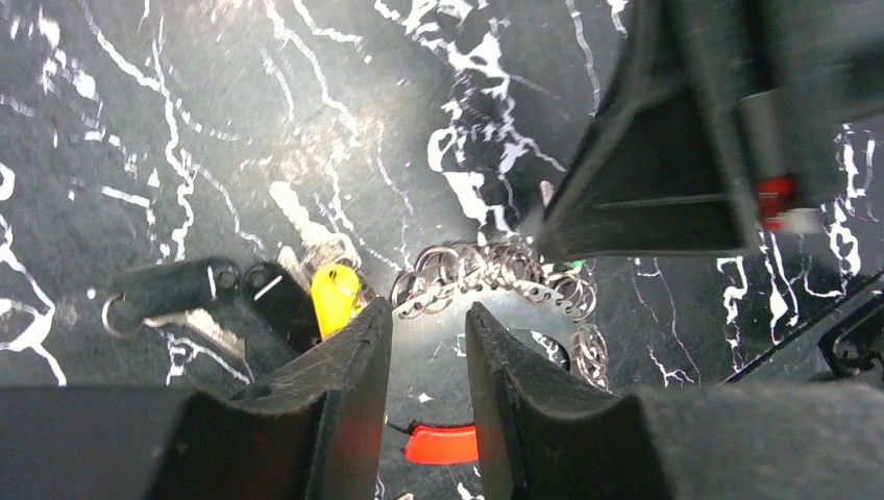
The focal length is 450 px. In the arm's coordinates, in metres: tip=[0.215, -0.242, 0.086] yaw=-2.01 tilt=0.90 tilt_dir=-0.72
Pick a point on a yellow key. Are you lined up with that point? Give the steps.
Yellow key: at (336, 280)
Spot straight below the gripper: (380, 288)
Error right in the image ≈ -0.022 m
Error up in the image ≈ 0.004 m
Image right, in the arm's axes = (cos(yaw), sin(yaw)) = (cos(-2.01), sin(-2.01)) = (-0.425, -0.905)
Image up, in the arm's axes = (-sin(yaw), cos(yaw)) = (0.905, -0.425)
Move = error right * image right + error up * image up = -0.022 * (-0.425, -0.905) + 0.004 * (0.905, -0.425) = (0.013, 0.018) m
Goal = tip + move = (0.215, -0.242) + (0.013, 0.018) = (0.228, -0.224) m
Distance to move = sqrt(0.013^2 + 0.018^2) = 0.022 m
Lined up (within 0.02 m)? 0.022 >= 0.02, so no
